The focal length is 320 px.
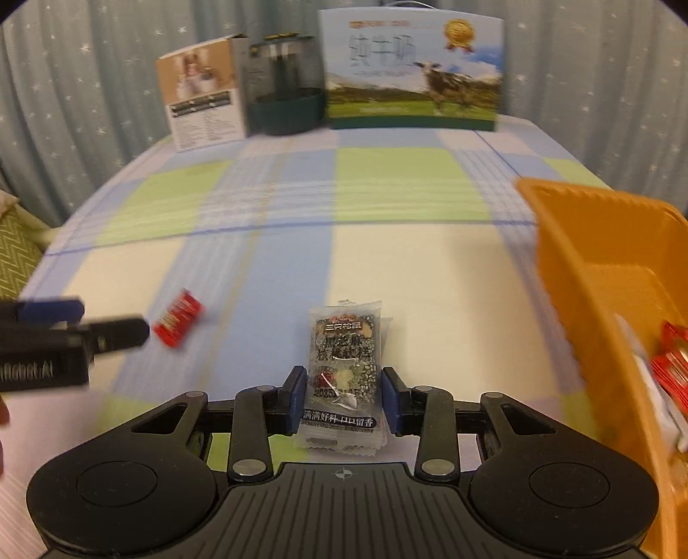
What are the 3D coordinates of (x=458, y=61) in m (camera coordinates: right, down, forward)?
(0.171, -0.329, 0.381)

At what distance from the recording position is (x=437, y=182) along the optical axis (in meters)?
0.326

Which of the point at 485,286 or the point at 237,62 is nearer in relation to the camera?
the point at 485,286

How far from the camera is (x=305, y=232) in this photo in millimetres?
275

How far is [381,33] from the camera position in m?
0.364

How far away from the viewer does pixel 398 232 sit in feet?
0.874

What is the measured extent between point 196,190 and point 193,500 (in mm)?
385

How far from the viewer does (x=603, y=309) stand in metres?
0.114

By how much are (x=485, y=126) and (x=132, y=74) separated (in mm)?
804

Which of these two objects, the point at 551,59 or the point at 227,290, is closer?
the point at 227,290

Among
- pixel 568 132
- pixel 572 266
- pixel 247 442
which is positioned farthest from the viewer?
pixel 568 132

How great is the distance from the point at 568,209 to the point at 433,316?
0.139 m

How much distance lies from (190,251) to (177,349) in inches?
4.29

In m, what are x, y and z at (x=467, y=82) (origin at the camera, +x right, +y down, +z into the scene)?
(0.189, -0.306, 0.402)

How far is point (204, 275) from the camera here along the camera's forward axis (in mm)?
247

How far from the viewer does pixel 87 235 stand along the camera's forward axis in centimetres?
32.5

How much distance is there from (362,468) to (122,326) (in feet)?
0.454

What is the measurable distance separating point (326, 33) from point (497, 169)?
305mm

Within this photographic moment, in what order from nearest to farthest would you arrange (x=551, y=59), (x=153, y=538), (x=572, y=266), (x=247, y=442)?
1. (x=153, y=538)
2. (x=247, y=442)
3. (x=572, y=266)
4. (x=551, y=59)

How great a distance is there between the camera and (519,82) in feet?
1.740

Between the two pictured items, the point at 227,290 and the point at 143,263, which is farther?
the point at 143,263

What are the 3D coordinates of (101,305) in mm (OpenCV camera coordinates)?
(-219, 20, 231)

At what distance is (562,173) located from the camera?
0.350 m
